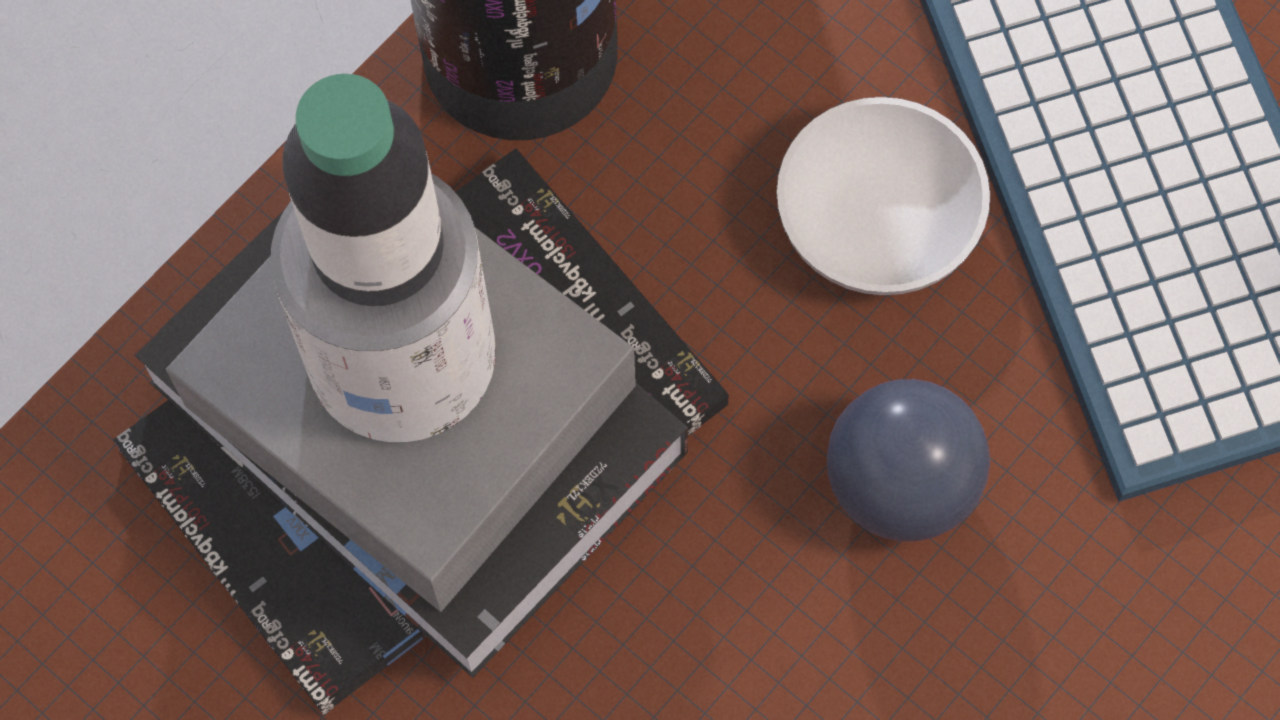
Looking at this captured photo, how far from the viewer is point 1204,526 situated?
1.12 metres

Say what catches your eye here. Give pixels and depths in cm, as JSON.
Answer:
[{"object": "bowl", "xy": [883, 195], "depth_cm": 117.0}, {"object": "bottle", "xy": [362, 192], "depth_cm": 86.2}]

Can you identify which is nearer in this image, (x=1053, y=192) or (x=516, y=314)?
(x=516, y=314)

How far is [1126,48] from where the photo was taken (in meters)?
1.18

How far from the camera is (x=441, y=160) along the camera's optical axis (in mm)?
1183

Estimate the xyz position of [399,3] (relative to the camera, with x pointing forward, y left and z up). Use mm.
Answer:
(1886, 170, 252)

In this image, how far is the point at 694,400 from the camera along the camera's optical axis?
1.13 m

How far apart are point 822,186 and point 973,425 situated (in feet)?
0.48

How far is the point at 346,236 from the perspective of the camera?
0.88m

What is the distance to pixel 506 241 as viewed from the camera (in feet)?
3.79

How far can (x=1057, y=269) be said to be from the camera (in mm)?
1146

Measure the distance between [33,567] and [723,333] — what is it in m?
0.31

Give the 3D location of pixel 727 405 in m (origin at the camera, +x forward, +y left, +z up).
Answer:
(1.141, -0.037, -0.019)

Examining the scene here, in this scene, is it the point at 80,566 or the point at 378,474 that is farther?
the point at 80,566

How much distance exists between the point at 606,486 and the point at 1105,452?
213 millimetres

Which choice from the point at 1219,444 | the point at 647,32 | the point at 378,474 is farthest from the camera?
the point at 647,32

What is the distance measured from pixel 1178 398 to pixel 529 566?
0.28 m

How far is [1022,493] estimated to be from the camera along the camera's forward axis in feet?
3.69
